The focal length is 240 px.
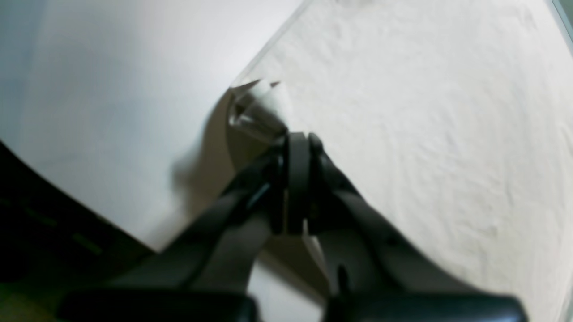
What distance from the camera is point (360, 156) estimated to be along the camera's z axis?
20.7 centimetres

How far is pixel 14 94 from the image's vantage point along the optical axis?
12.7 cm

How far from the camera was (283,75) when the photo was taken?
0.185 m

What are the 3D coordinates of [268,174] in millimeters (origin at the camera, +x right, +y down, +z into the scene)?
(-9, 4, 92)

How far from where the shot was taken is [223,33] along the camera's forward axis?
0.563ft

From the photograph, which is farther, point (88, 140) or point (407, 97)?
point (407, 97)

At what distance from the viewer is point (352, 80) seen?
0.209 m

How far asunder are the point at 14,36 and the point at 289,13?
16.9 centimetres

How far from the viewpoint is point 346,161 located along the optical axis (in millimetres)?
201

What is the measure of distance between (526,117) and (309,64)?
0.301 metres

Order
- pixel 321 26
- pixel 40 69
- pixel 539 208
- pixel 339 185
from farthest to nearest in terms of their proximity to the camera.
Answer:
pixel 539 208 → pixel 321 26 → pixel 40 69 → pixel 339 185

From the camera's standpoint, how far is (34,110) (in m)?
0.130

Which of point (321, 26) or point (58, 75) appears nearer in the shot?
point (58, 75)

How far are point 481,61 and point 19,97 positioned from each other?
0.402 meters

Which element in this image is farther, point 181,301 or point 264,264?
point 264,264

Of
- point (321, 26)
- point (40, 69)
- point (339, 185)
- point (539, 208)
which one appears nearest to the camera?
point (339, 185)

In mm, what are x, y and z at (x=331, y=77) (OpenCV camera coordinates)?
(33, -71, 201)

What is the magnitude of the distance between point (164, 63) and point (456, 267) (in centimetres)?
31.3

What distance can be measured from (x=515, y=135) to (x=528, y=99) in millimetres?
58

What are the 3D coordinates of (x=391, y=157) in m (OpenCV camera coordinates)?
(0.090, -0.006, 0.220)

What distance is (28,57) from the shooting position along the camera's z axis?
130 millimetres

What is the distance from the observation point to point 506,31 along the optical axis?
297mm

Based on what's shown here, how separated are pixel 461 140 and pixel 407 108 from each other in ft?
0.263
